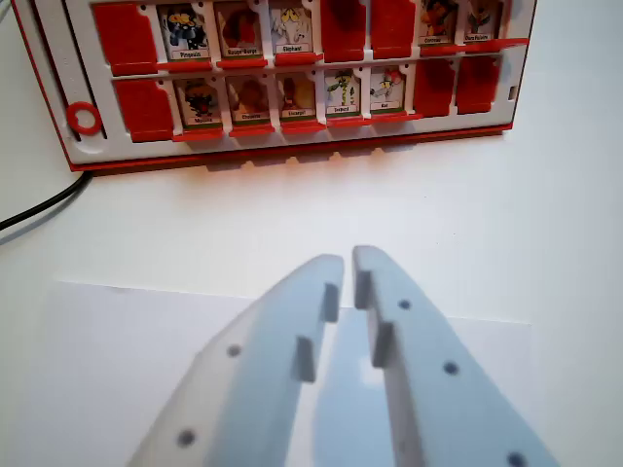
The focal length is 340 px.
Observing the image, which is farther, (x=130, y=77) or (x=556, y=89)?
(x=556, y=89)

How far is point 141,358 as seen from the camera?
0.634 feet

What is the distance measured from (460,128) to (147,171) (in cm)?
22.7

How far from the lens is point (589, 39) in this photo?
0.30 m

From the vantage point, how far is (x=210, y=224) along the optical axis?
22.4 centimetres

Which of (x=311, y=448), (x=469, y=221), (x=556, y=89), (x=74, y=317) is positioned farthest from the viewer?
(x=556, y=89)

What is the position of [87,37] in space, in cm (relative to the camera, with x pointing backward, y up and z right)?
(-19.1, 10.6, -13.0)

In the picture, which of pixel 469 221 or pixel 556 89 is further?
pixel 556 89

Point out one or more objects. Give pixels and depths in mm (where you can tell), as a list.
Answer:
- white sheet (117, 370): 190 mm
- red ring (85, 118)
- black cable (40, 210)

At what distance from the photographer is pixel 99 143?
219 millimetres

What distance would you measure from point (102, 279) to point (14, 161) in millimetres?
112

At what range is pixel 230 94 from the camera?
0.22 m

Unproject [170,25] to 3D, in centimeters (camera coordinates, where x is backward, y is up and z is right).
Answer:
(-19.6, 11.5, -8.4)

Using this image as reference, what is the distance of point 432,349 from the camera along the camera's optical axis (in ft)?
0.22

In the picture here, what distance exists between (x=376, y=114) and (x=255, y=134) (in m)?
0.09

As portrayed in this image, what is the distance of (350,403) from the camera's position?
18.3 centimetres

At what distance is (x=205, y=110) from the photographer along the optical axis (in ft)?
0.72

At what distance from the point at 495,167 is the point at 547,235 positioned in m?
0.06
